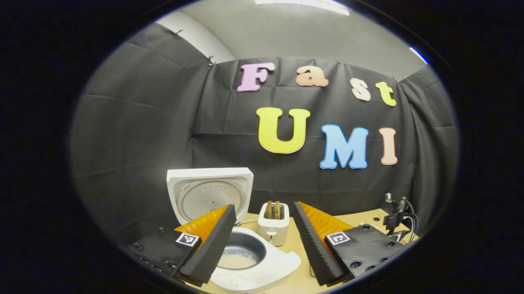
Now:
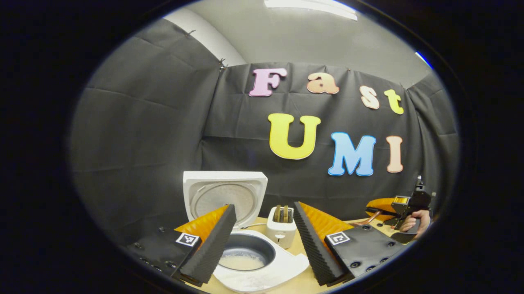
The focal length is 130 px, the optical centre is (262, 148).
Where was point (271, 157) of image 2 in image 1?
[261, 152]
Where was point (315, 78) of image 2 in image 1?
[304, 71]
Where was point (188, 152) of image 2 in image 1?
[178, 151]
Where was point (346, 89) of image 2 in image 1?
[336, 81]
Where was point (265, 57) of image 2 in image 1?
[255, 53]
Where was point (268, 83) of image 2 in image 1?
[256, 78]
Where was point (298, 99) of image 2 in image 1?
[287, 92]
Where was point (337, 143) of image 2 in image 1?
[328, 135]
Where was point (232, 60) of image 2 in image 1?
[220, 57]
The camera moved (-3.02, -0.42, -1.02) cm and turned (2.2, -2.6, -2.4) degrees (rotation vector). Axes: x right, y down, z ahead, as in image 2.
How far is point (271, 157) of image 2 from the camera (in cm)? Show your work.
In image 1: (261, 152)
Lens distortion: small
Without the rotation = (261, 152) rotated by (-2.2, 2.6, 2.4) degrees = (267, 157)
Disparity in x = 267 - 271 = -4 px, too small to triangulate
Estimated depth: about 85.4 cm
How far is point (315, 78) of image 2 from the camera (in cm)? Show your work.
In image 1: (304, 71)
Lens distortion: too large to triangulate
Estimated depth: about 85.7 cm
